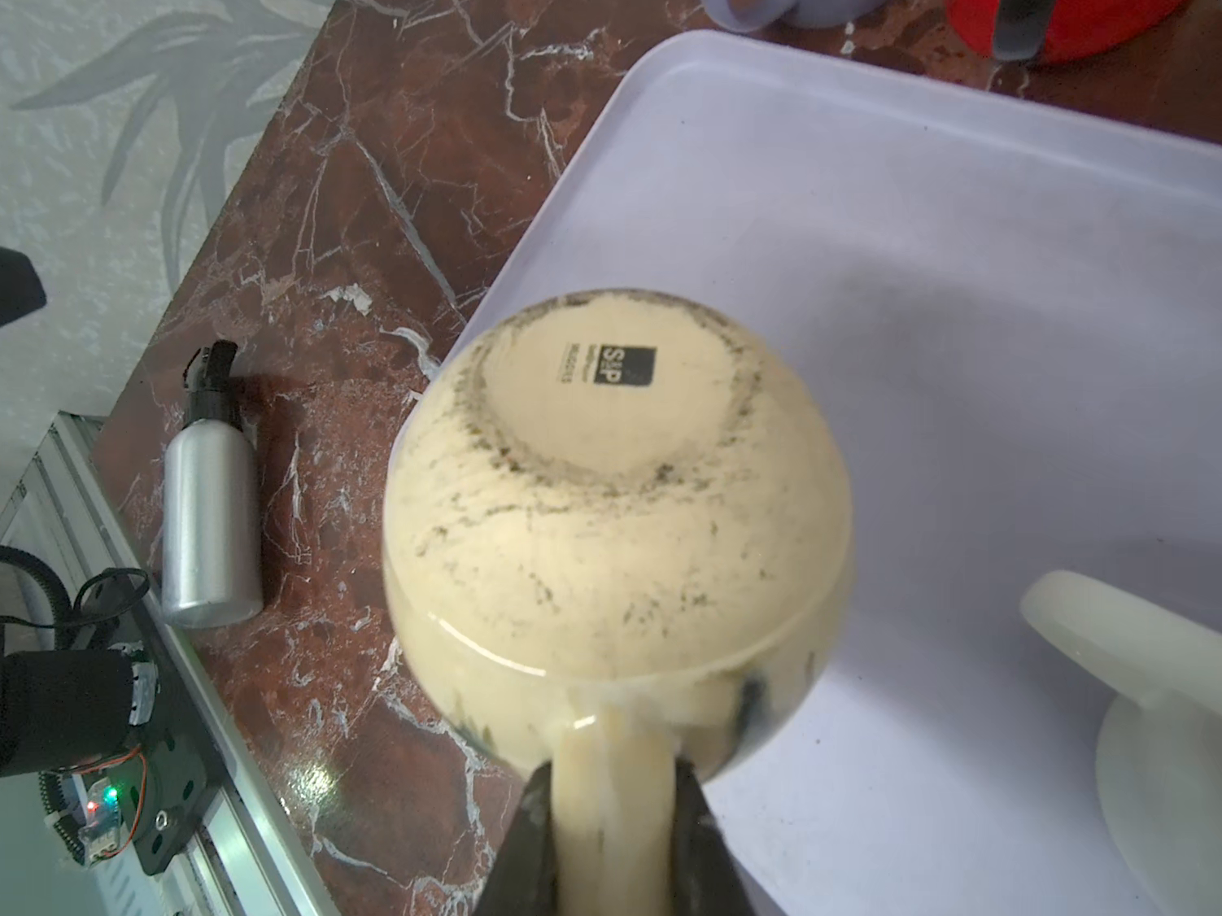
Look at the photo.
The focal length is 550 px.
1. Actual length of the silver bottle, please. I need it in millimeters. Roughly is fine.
about 170mm
